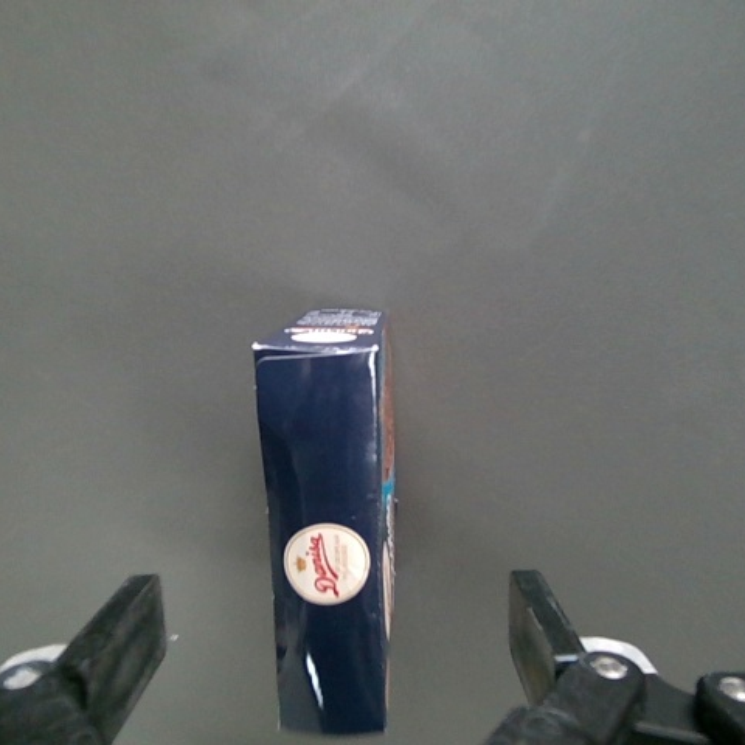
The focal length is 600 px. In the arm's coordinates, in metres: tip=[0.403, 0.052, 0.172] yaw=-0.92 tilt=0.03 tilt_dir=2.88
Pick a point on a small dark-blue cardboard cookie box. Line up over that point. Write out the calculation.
Small dark-blue cardboard cookie box: pixel (328, 522)
Where the gripper would land: (338, 529)
Offset right in the image ≈ -0.003 m
Offset up in the image ≈ 0.002 m
Image right, in the arm's axes = (cos(yaw), sin(yaw)) = (cos(-0.92), sin(-0.92)) = (0.606, -0.796)
Image up, in the arm's axes = (-sin(yaw), cos(yaw)) = (0.796, 0.606)
Move = offset right * image right + offset up * image up = -0.003 * (0.606, -0.796) + 0.002 * (0.796, 0.606) = (0.000, 0.004) m
Goal = tip + move = (0.403, 0.052) + (0.000, 0.004) = (0.403, 0.056) m
Distance to move = sqrt(0.000^2 + 0.004^2) = 0.004 m
Lined up already (within 0.02 m)? 0.004 < 0.02, so yes
